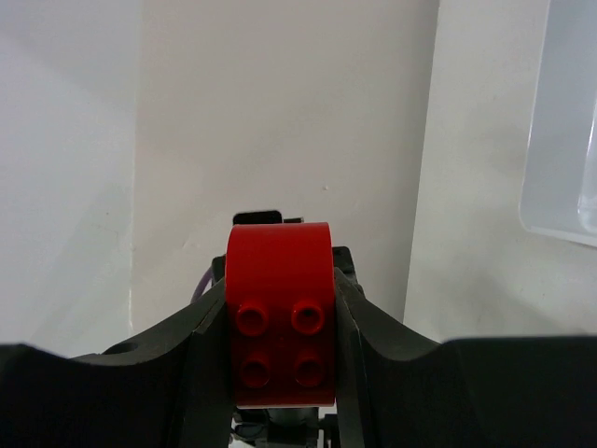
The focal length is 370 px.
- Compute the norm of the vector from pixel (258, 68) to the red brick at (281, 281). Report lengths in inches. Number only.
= 26.4
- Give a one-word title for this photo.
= Grasp
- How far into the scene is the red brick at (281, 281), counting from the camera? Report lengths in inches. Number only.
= 4.3
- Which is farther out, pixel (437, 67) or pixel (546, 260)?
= pixel (437, 67)
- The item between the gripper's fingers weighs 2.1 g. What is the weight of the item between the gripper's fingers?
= It weighs 2.1 g.
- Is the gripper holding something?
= Yes, it is.
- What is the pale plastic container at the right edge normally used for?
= Holding or storing things
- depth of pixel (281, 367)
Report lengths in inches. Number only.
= 4.3
